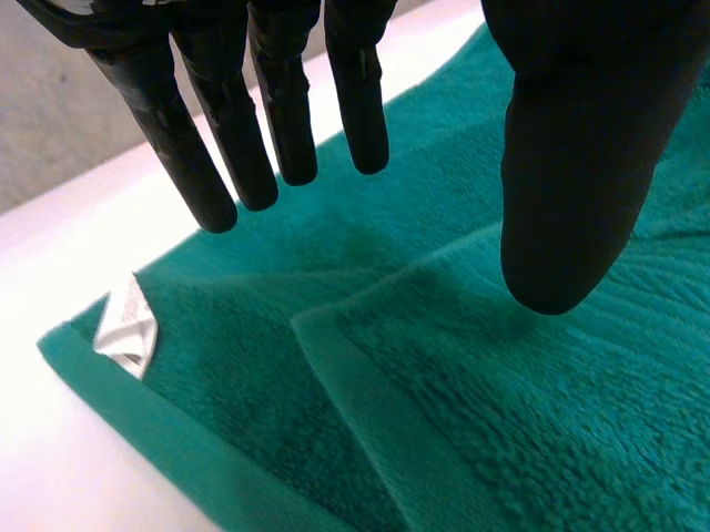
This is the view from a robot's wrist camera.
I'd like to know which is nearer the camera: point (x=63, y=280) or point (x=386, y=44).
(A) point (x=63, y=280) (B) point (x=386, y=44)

A

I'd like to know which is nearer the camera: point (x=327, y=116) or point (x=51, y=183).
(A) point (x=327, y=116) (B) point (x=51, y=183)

A

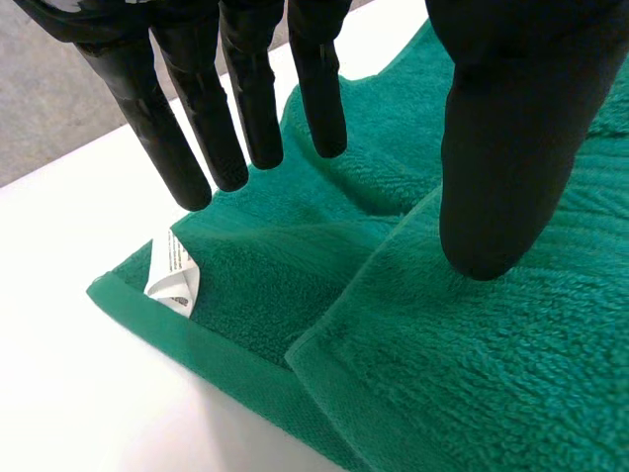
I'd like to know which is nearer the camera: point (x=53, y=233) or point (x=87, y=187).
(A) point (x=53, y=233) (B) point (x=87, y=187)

A

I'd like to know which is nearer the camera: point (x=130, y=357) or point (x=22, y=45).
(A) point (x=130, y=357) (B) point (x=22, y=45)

A

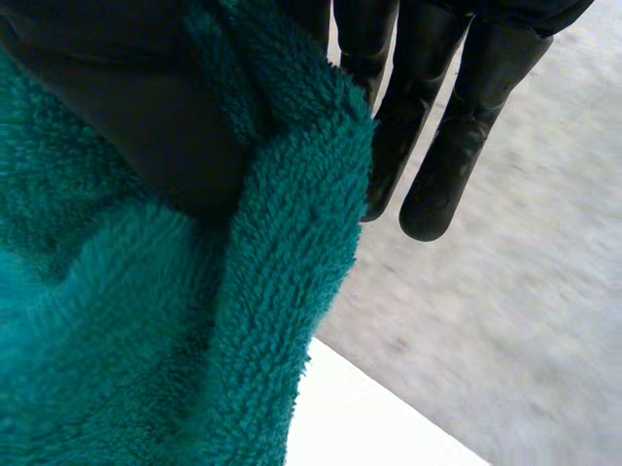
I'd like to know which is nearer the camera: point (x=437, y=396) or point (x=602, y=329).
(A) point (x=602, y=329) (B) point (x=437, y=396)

A

